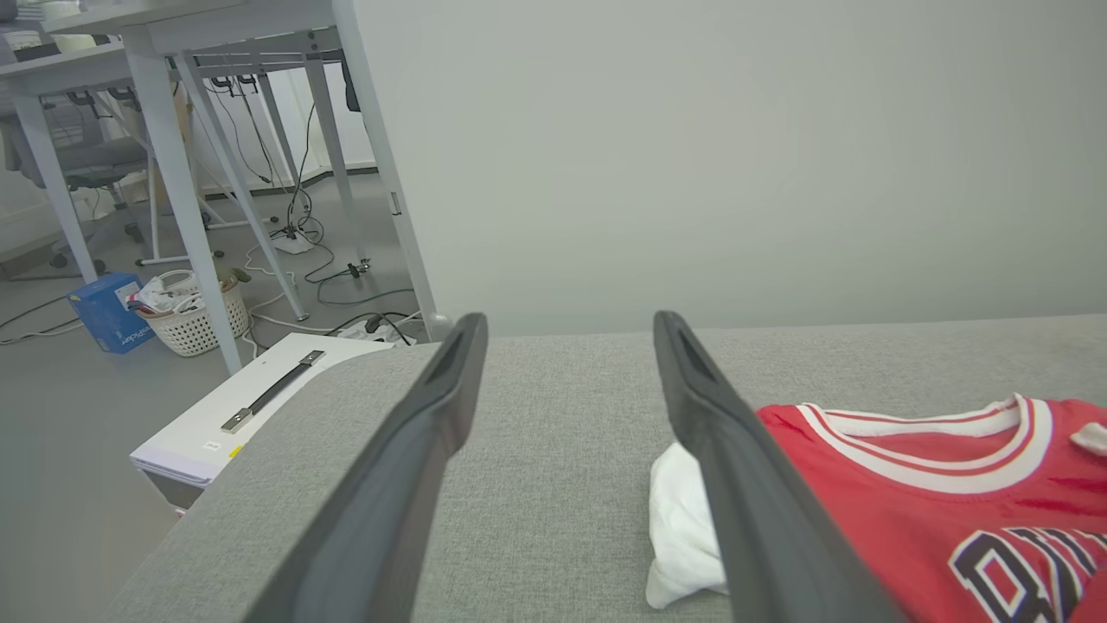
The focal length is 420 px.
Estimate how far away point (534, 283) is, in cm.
65.3
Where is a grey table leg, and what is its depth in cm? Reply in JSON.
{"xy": [174, 174], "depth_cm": 77.5}
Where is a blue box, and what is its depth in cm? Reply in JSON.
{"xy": [106, 312], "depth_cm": 112.5}
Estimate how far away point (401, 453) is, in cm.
6.7
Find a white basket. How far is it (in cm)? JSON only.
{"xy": [195, 321], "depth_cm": 108.8}
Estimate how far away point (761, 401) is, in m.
0.307
